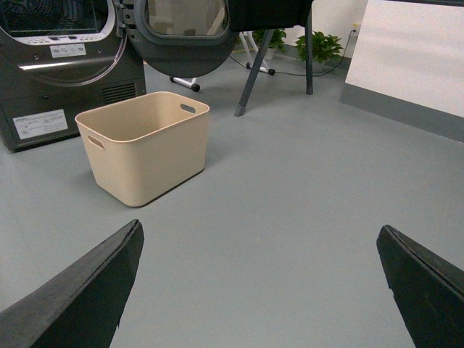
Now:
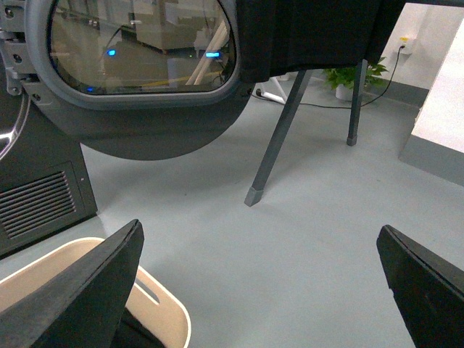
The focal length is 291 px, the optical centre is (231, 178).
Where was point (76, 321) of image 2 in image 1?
on the gripper
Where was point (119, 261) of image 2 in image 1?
on the gripper
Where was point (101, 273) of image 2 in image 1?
on the gripper
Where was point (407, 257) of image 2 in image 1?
on the gripper
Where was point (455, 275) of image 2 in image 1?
on the gripper
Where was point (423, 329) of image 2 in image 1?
on the gripper
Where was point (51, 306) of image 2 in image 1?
on the gripper
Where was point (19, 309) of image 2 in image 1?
on the gripper
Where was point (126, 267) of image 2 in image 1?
on the gripper
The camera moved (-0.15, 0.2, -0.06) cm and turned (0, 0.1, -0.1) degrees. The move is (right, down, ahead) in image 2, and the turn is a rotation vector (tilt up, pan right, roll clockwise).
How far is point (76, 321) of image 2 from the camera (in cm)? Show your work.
Same point in image 1: it moves with the camera, so can't triangulate
Depth ≈ 6.5 cm
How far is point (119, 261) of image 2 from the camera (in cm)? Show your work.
Same point in image 1: it moves with the camera, so can't triangulate
Depth ≈ 8.2 cm
